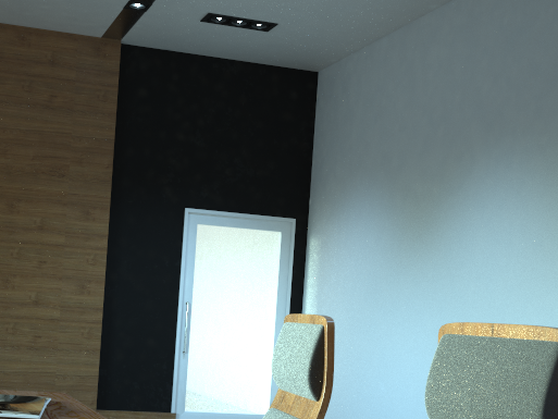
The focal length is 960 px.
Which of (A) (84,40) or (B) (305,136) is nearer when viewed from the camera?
(A) (84,40)

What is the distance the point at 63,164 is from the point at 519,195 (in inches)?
172

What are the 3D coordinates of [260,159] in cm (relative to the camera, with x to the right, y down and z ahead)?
(-20, -51, 1005)

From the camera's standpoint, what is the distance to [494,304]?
22.9 ft

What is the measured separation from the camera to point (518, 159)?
6.94 m

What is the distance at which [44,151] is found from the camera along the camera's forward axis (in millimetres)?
9119

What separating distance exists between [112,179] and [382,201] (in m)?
2.65

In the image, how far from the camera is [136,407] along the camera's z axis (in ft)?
30.7

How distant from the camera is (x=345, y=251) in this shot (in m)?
9.29

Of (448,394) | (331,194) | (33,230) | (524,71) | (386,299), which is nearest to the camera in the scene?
(448,394)

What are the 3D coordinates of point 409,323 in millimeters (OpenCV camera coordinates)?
(1068, 942, 8023)

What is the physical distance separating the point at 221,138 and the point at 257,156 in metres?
0.42

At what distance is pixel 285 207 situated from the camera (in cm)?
1011

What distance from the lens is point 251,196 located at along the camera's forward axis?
9979mm

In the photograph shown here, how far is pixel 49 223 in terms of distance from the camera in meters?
9.08

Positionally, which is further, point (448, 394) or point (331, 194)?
point (331, 194)

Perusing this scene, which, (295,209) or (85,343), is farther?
(295,209)

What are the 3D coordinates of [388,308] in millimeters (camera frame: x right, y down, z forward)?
(939, 854, 8381)

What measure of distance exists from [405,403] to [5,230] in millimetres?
3990

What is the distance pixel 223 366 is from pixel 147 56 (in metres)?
3.20

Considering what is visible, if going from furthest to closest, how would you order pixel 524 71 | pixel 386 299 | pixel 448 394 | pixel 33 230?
pixel 33 230 > pixel 386 299 > pixel 524 71 > pixel 448 394

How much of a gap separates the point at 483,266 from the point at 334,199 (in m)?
2.71

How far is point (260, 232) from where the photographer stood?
10.0 m
